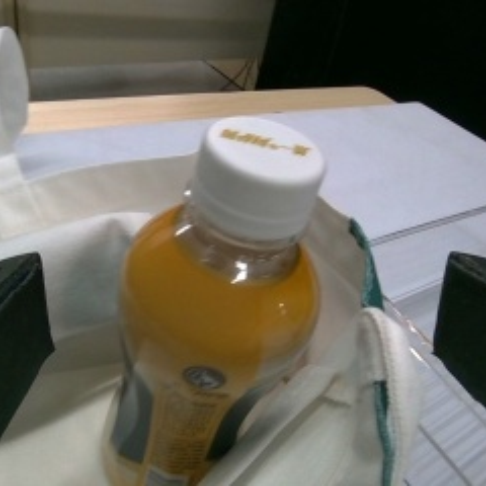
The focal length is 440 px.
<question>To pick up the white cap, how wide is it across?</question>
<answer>27 millimeters</answer>
